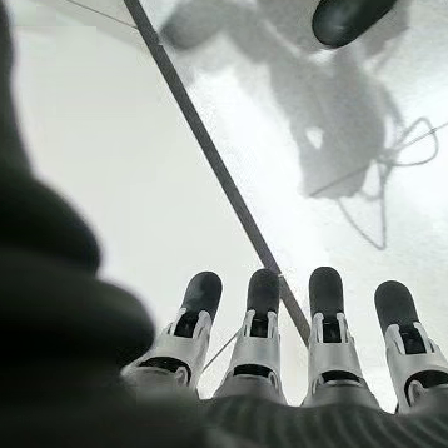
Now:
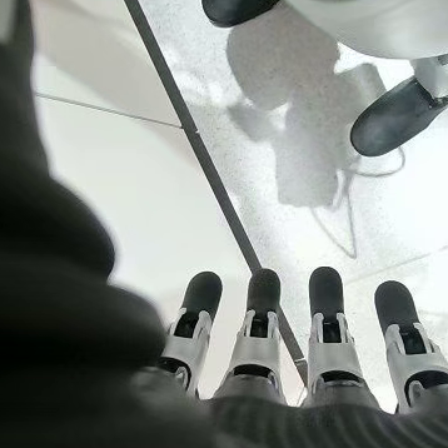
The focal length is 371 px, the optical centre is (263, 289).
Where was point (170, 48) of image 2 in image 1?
out of view
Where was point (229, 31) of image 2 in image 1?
out of view
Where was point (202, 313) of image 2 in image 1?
on the gripper
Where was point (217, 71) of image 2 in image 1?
out of view
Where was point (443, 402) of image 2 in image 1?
on the gripper
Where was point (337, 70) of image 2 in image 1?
out of view
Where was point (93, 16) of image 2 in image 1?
out of view
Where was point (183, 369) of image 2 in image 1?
on the gripper
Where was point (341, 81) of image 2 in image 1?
out of view
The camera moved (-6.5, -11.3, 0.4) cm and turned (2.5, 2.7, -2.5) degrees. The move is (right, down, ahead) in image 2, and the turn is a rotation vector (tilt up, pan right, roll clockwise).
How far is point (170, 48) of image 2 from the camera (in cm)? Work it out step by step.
In image 1: out of view, so can't triangulate
Depth: about 52.5 cm
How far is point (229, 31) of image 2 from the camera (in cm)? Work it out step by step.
In image 1: out of view, so can't triangulate
Depth: about 50.5 cm
